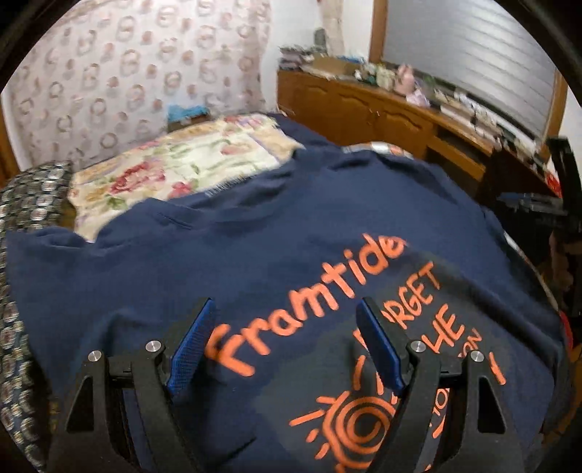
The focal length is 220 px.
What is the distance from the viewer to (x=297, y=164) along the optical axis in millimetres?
237

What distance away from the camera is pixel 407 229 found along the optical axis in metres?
0.187

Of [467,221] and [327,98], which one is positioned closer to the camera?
[467,221]

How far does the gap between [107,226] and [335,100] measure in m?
1.542

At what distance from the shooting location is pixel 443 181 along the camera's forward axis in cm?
24.0

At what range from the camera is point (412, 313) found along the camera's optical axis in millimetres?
137

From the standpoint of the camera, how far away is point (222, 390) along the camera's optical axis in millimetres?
101

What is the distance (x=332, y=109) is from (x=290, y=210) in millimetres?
1473

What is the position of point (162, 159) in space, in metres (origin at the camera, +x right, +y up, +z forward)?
(-0.526, 0.363, 0.788)

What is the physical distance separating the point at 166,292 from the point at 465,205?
1.145 feet

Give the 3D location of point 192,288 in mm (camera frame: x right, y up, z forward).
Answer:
(-63, -29, 140)

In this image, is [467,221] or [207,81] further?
[207,81]

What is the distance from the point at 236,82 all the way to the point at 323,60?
2.337ft

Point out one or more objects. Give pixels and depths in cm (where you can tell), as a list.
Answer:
- navy shirt [255, 262]: 15.9 cm
- floral quilt [175, 171]: 71.7 cm
- patterned cushion [22, 226]

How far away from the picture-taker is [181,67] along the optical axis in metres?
1.110

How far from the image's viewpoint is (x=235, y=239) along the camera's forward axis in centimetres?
17.1

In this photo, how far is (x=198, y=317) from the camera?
0.090m

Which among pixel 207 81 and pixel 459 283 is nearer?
pixel 459 283
